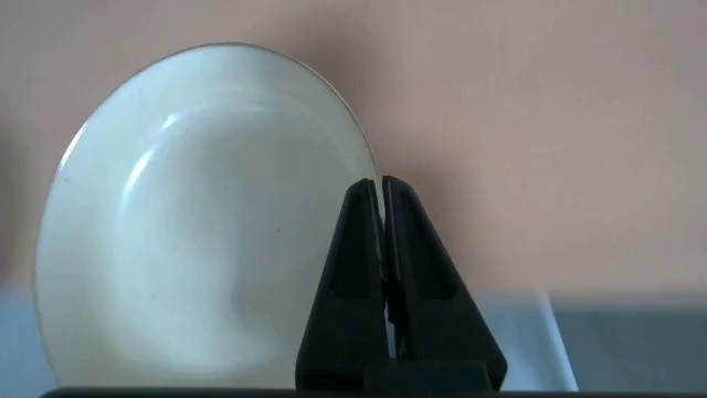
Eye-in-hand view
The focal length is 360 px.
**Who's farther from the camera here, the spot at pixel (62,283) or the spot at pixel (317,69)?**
The spot at pixel (317,69)

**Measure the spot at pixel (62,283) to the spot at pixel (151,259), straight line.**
About 0.031 m

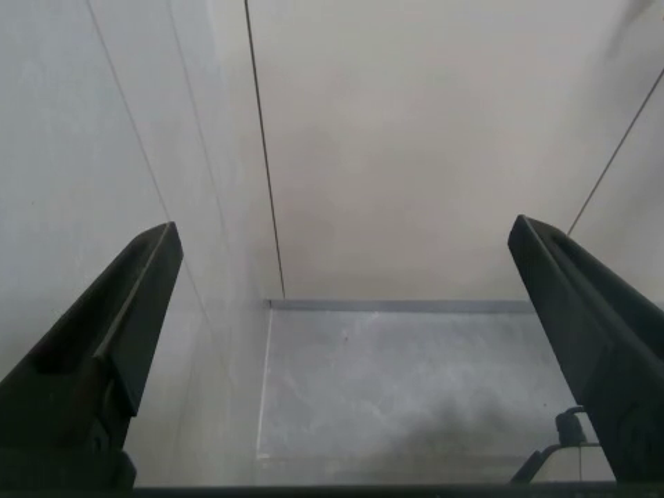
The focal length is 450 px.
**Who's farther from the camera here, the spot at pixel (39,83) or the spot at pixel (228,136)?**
The spot at pixel (228,136)

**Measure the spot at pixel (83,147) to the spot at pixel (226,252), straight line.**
About 0.259 m

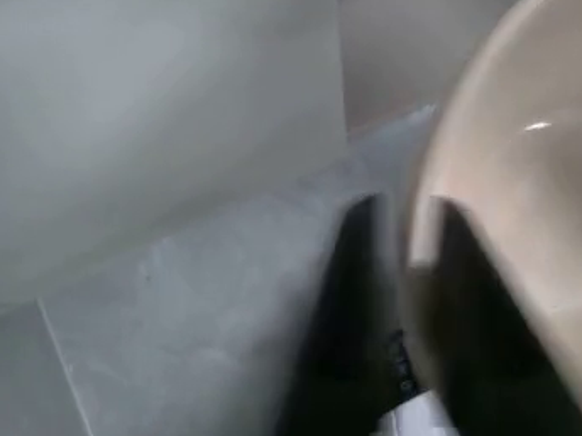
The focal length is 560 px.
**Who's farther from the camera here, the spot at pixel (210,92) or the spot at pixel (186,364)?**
The spot at pixel (186,364)

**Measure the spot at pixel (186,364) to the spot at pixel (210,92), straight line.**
About 0.446 m

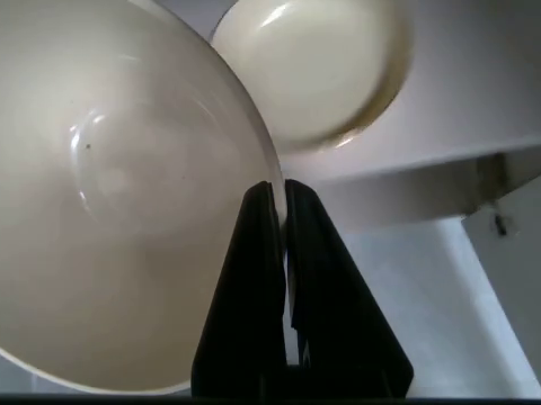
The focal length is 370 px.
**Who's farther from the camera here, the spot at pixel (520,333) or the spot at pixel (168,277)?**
The spot at pixel (520,333)

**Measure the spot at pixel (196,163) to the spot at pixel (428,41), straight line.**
About 0.203 m

